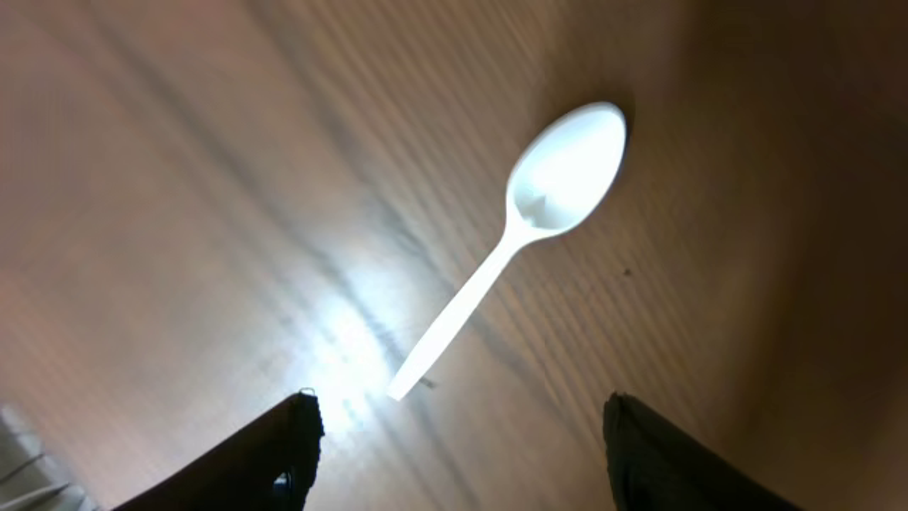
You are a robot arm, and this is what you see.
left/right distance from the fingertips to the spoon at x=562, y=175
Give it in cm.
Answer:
4.4 cm to the right
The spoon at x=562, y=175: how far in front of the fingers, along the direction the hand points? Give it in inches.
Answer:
4.6 in
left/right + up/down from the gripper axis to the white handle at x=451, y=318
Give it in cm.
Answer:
0.2 cm to the left, 5.1 cm down
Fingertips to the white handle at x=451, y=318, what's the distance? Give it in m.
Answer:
0.125 m
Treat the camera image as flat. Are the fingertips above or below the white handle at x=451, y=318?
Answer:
below
